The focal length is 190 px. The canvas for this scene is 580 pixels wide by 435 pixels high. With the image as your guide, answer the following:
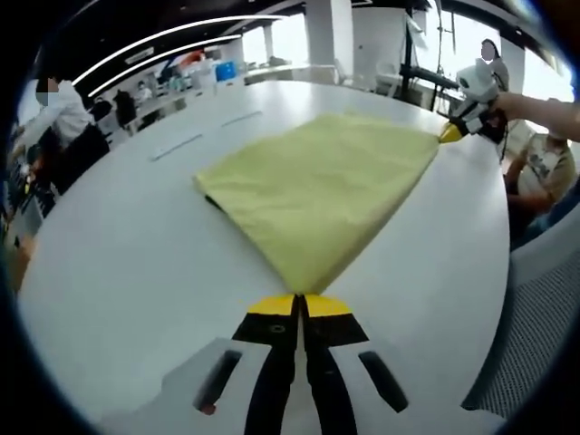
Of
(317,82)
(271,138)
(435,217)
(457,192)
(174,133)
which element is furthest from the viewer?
(317,82)

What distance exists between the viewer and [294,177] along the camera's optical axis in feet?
0.71

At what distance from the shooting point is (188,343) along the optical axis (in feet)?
0.33

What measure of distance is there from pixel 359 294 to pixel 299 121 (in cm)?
34.6

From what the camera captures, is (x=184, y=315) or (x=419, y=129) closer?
(x=184, y=315)

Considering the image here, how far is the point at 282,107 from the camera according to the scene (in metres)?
0.46

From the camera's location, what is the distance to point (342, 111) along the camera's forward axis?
40.7 centimetres

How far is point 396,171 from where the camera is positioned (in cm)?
22.0

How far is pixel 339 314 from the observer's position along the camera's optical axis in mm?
85

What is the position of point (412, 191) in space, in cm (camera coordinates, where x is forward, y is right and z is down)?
(19.4, 13.3, -2.7)

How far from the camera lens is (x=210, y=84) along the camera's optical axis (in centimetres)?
175.1

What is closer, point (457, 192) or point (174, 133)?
point (457, 192)

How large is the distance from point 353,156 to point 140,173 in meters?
0.41

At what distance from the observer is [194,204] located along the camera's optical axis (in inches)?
8.16

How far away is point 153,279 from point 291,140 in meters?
0.27

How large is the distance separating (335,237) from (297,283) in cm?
4.9

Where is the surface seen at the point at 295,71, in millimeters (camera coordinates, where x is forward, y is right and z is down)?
(2324, -35, -2171)

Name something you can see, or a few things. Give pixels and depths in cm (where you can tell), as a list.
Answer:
- white tabletop (118, 272)
- yellow garment (317, 195): 19.4 cm
- cloth (403, 152): 25.3 cm
